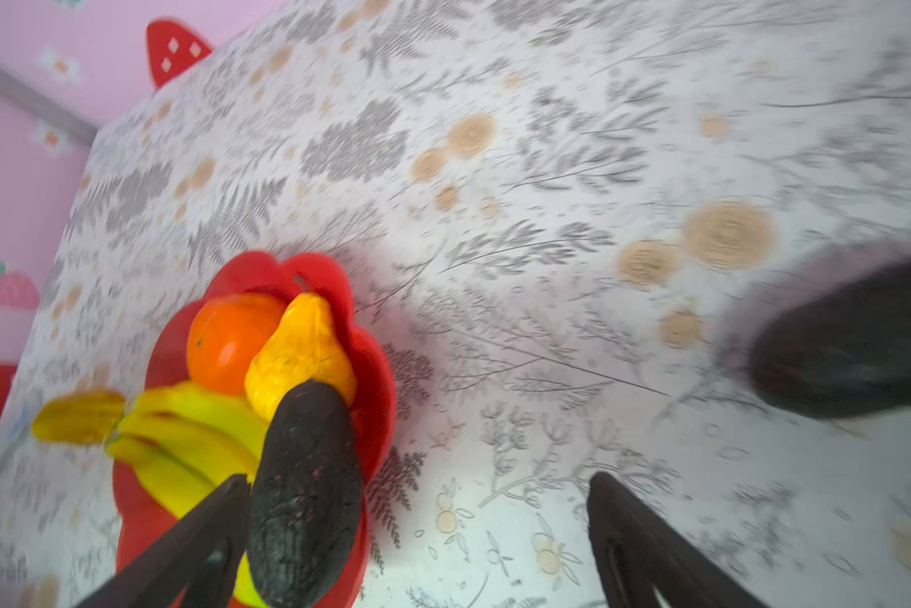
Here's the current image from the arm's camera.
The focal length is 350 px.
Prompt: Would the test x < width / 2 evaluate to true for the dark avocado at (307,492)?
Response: Yes.

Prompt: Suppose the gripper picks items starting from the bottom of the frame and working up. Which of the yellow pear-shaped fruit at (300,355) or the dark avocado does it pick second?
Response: The yellow pear-shaped fruit.

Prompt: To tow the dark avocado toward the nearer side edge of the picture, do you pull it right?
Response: No.

